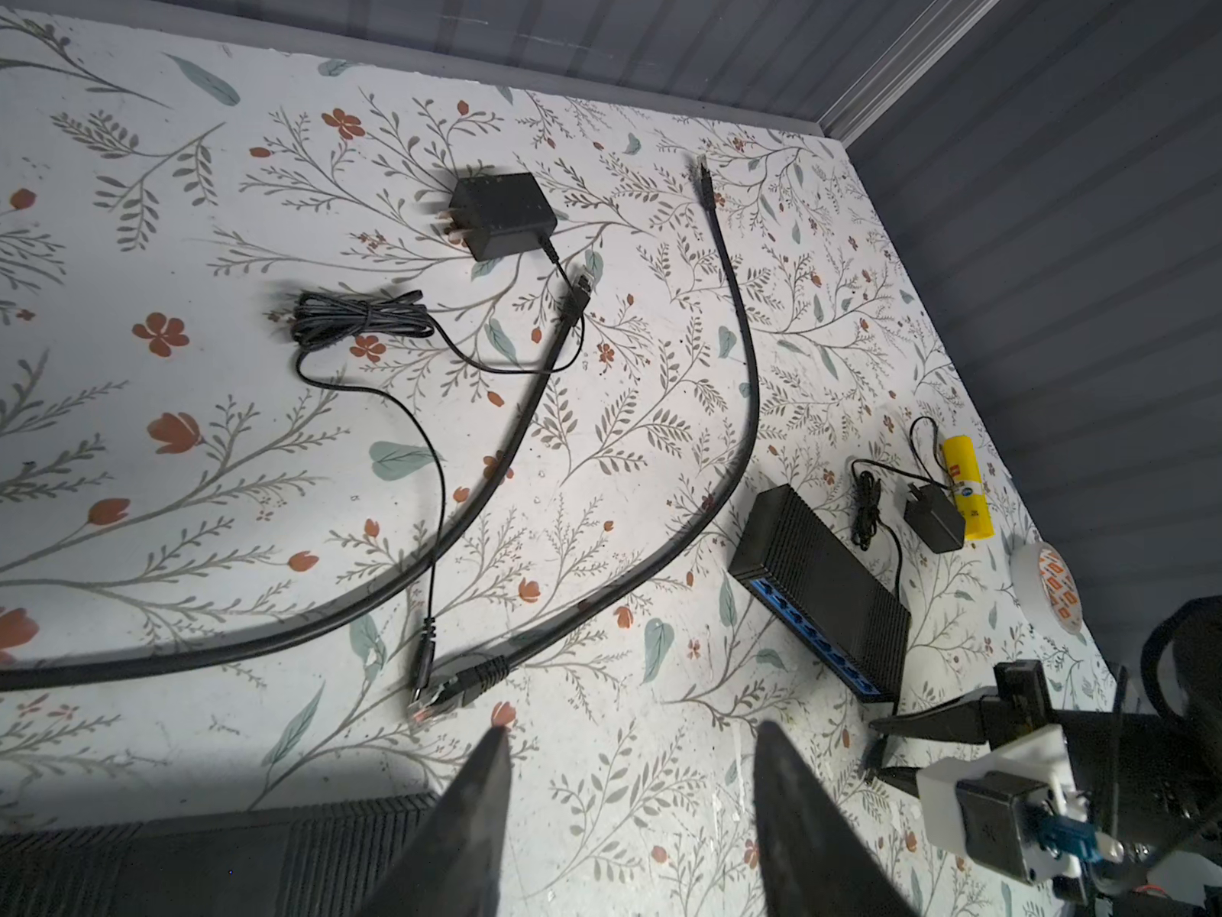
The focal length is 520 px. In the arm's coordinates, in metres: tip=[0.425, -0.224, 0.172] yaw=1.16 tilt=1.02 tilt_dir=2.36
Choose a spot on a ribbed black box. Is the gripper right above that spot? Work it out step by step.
Ribbed black box: pixel (796, 568)
Going straight down, the gripper lands at: (434, 740)
Offset right in the picture ≈ 0.203 m
Offset up in the picture ≈ 0.088 m
Picture right, in the arm's axes = (cos(yaw), sin(yaw)) = (cos(1.16), sin(1.16)) = (0.399, 0.917)
Picture up, in the arm's axes = (-sin(yaw), cos(yaw)) = (-0.917, 0.399)
Move = offset right × picture right + offset up × picture up = 0.203 × (0.399, 0.917) + 0.088 × (-0.917, 0.399) = (0.000, 0.221) m
New position = tip + move = (0.425, -0.224) + (0.000, 0.221) = (0.425, -0.003) m
Length of the move = √(0.000² + 0.221²) = 0.221 m
Lined up (within 0.02 m)? 0.221 ≥ 0.02, so no
